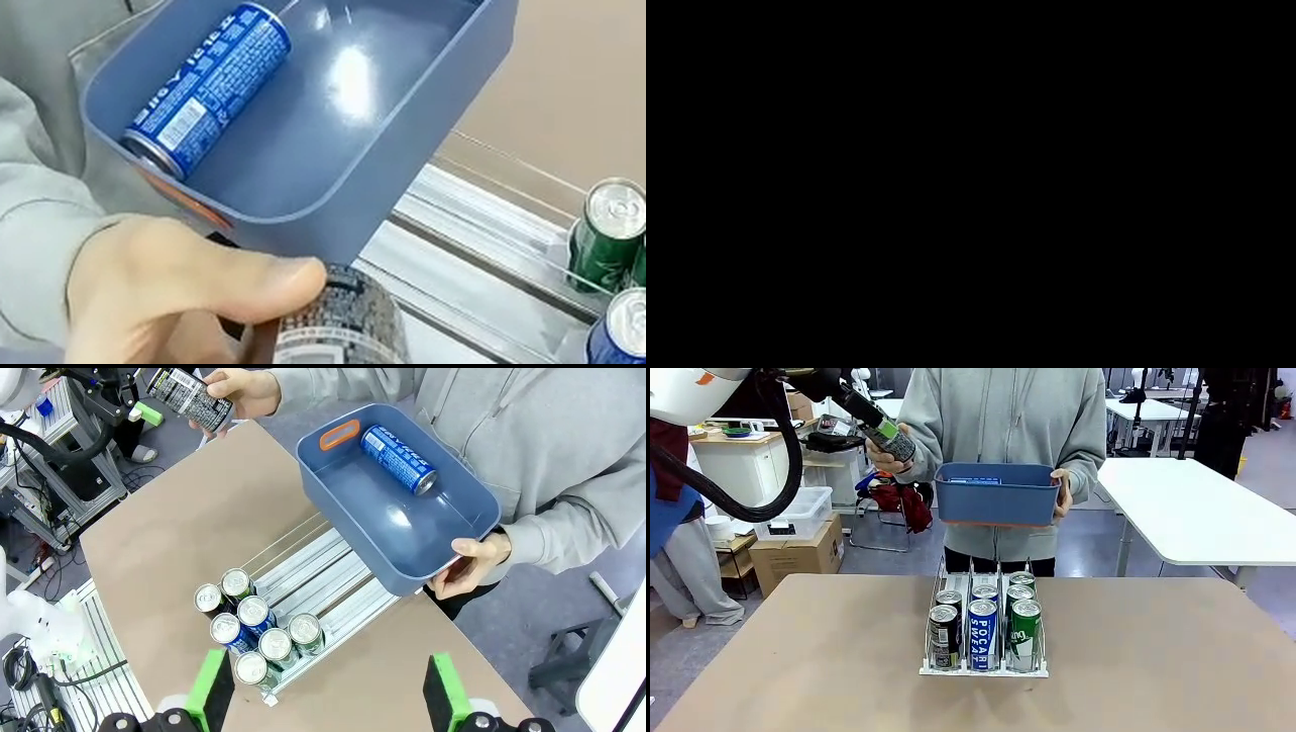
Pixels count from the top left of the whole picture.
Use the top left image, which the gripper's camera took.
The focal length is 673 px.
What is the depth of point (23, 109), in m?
0.382
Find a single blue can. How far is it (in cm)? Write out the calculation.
Location: (207, 87)
Edge pixels: (181, 65), (238, 113)
Size in the image = sqrt((238 - 181)^2 + (113 - 65)^2) = 75 px
Physical size: about 5.2 cm
Distance from the camera = focal length * physical size / size in the image = 673 * 5.2 / 75 = 46.7 cm
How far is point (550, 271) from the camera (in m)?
0.610
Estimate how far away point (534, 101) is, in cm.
71.2
